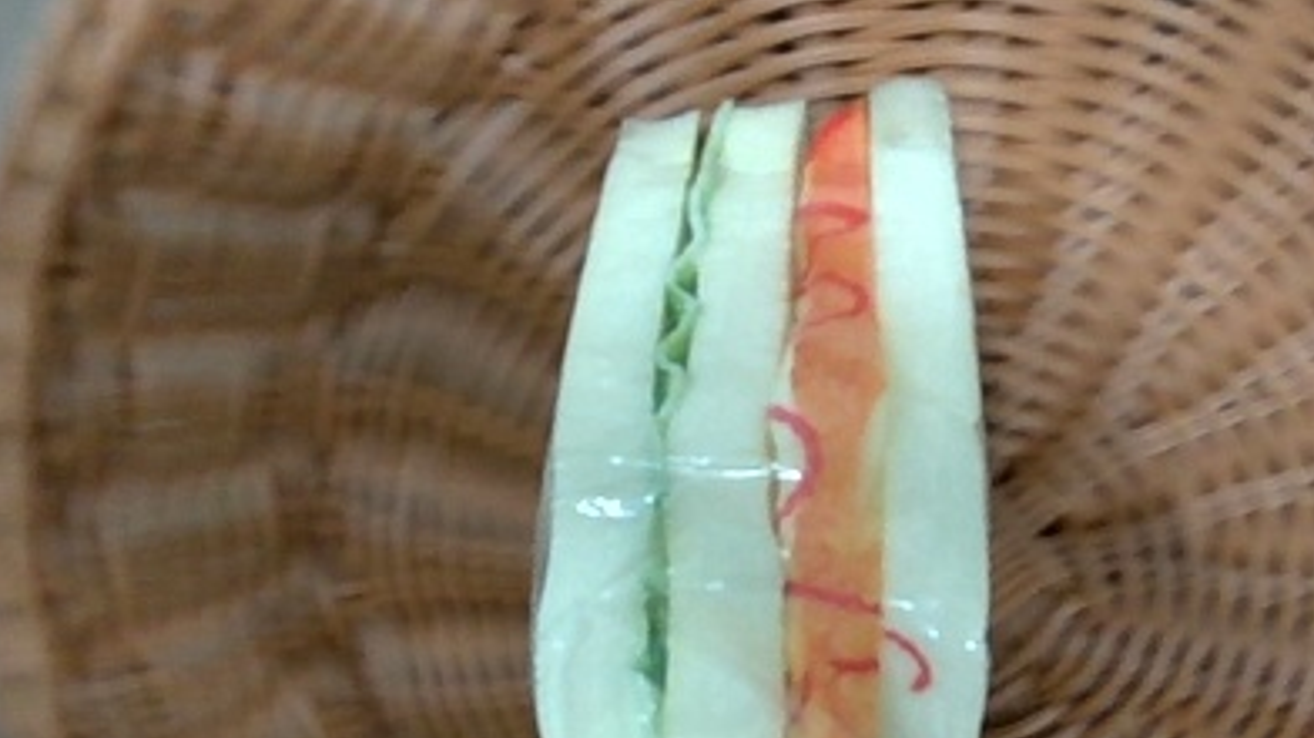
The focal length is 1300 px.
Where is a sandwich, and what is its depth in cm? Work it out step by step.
Location: (752, 702)
Edge pixels: (534, 677), (987, 677)
Apparent span = 987 - 534 = 453 px
Actual span ≈ 4.7 cm
Depth = focal length * actual span / apparent span = 1300 * 4.7 / 453 = 13.5 cm
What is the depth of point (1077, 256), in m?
0.20
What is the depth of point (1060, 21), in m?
0.20
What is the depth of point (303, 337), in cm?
21.7
